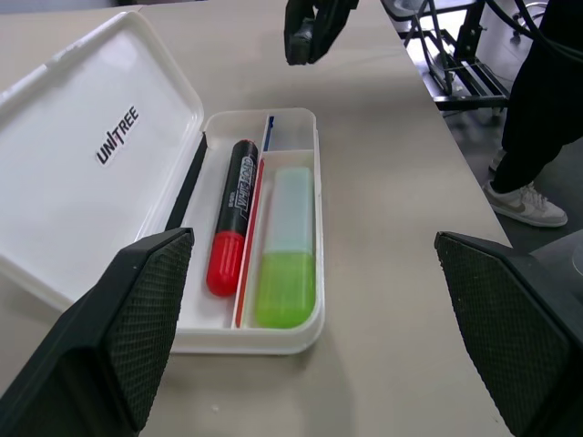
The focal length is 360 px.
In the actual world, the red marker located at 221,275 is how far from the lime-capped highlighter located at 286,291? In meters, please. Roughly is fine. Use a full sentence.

The red marker located at 221,275 and the lime-capped highlighter located at 286,291 are 0.03 m apart.

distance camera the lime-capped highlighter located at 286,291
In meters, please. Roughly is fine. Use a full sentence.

The distance from the camera to the lime-capped highlighter located at 286,291 comes out to 0.15 m.

